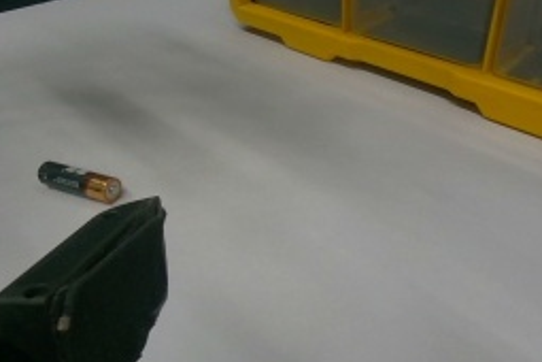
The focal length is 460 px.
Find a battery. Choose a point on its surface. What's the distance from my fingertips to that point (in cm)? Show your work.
Where the fingertips would meet: pixel (350, 224), depth ≈ 11.2 cm
Battery: pixel (81, 179), depth ≈ 25.0 cm
Ahead = object depth − fingertip depth = 25.0 − 11.2 = 13.8 cm
Right of the fingertips ≈ -13.5 cm
Down from the fingertips ≈ -1.6 cm
Distance = √(ahead² + right² + down²) = √(13.8² + (-13.5)² + (-1.6)²) = 19.4 cm
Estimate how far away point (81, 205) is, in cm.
25.3
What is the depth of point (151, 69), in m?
0.385
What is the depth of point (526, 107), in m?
0.281
